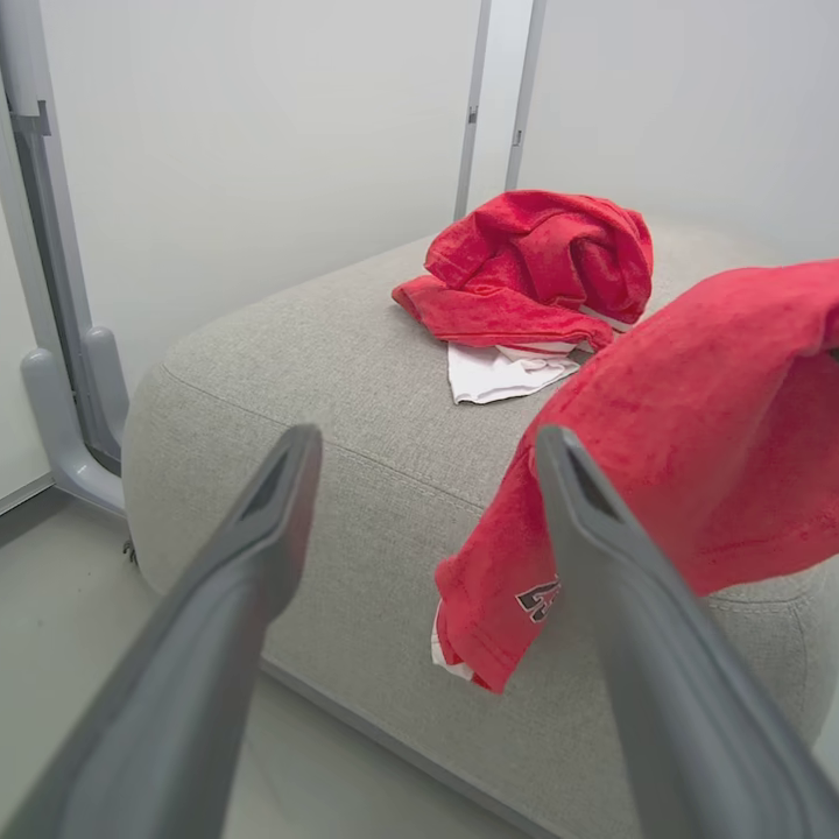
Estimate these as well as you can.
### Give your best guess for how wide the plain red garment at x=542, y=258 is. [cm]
Just about 17 centimeters.

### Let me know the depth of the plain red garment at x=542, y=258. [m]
Maybe 0.43 meters.

